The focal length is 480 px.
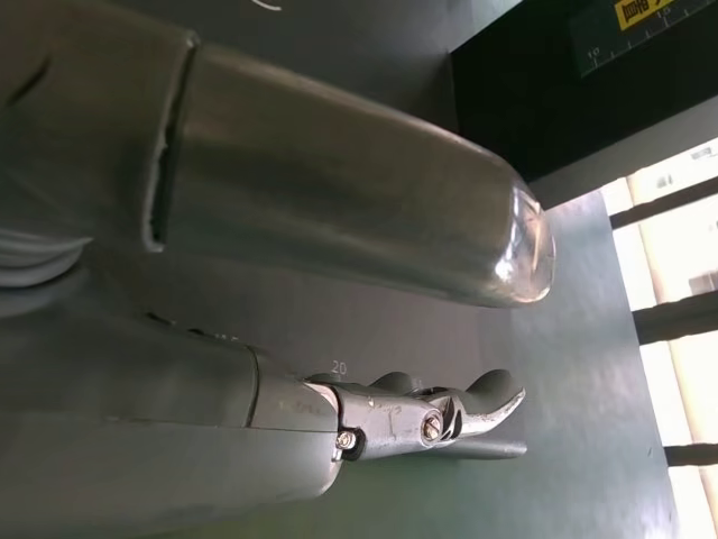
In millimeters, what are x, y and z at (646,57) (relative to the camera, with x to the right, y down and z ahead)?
(136, -100, 218)

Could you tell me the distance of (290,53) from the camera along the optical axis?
21.4 cm

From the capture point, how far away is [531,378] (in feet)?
1.03

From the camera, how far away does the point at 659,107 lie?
207mm

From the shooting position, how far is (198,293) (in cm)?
15.5

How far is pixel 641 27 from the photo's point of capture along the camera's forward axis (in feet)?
0.74

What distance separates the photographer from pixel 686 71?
0.665 ft

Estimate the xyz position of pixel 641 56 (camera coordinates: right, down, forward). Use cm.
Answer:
(13.4, -10.1, 22.1)

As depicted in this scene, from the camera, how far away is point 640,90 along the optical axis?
21.6cm

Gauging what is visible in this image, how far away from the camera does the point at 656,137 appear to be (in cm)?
21.1

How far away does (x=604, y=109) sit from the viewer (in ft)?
0.74
